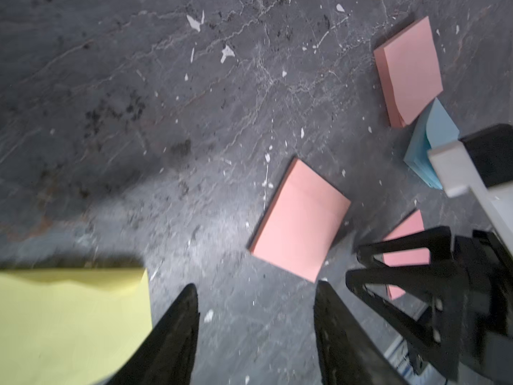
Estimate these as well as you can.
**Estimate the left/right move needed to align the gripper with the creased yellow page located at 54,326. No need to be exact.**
Taken left-right from the claw, the creased yellow page located at 54,326 is located 10cm left.

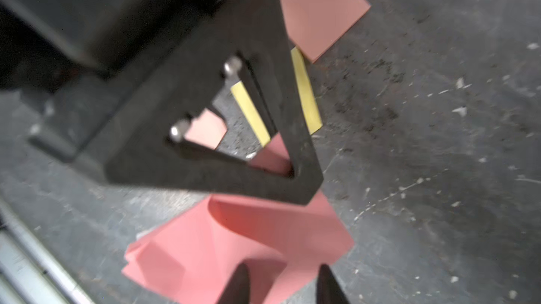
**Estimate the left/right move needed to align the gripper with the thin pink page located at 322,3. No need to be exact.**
Taken left-right from the claw, the thin pink page located at 322,3 is located 3cm right.

